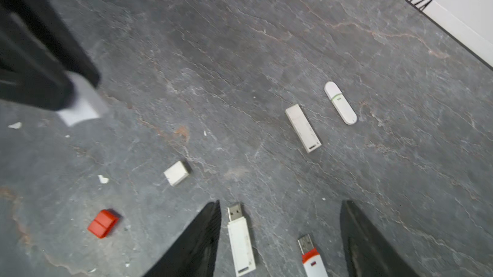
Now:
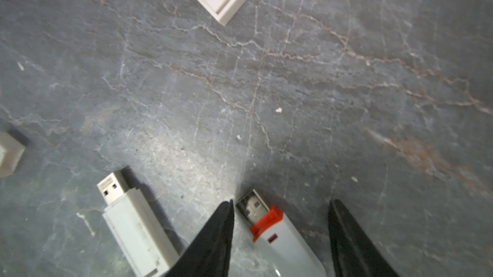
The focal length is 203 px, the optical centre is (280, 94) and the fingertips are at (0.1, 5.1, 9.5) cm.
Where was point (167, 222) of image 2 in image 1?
[254, 242]
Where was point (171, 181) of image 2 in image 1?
[263, 218]
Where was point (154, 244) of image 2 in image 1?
[251, 251]
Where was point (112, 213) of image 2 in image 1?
[233, 226]
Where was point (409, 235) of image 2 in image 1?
out of view
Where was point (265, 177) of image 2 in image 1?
[311, 231]
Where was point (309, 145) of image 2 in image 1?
[334, 221]
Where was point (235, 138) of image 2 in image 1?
[301, 206]
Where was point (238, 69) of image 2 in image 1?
[309, 173]
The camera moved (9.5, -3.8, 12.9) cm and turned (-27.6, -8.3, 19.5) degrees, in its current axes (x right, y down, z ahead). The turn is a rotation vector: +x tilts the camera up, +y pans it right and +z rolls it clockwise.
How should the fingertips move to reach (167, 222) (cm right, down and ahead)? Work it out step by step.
Same point in image 1: (254, 242)
Lens distortion: small
Corrected for the turn = (254, 242) rotated by (27.6, 8.3, -19.5) degrees = (312, 122)
Disparity in x = 312 - 167 = 145 px
Pixels from centre = 312 - 280 = 32 px
Depth = (focal length × move right - pixels from centre × move ahead) / disparity = (203 × 9.5 - 32 × 12.9) / 145 = (1928.5 - 412.8) / 145 = 1515.7 / 145 = 10.5 cm
Right of the camera ≈ -5.9 cm
Down from the camera ≈ 6.2 cm
Offset = (right, down, depth) - fingertips = (-5.9, 6.2, 10.5) - (0.1, 5.1, 9.5) = (-6.0, 1.1, 1.0) cm
Between the fingers? no
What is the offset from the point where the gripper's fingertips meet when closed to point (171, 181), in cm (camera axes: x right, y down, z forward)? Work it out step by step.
Same point in image 1: (263, 218)
Lens distortion: small
Corrected for the turn = (263, 218) rotated by (27.6, 8.3, -19.5) degrees = (314, 104)
Disparity in x = 314 - 171 = 143 px
Pixels from centre = 314 - 280 = 34 px
Depth = (focal length × move right - pixels from centre × move ahead) / disparity = (203 × 9.5 - 34 × 12.9) / 143 = (1928.5 - 438.6) / 143 = 1489.9 / 143 = 10.4 cm
Right of the camera ≈ -5.6 cm
Down from the camera ≈ 4.1 cm
Offset = (right, down, depth) - fingertips = (-5.6, 4.1, 10.4) - (0.1, 5.1, 9.5) = (-5.7, -1.0, 0.9) cm
Between the fingers? no
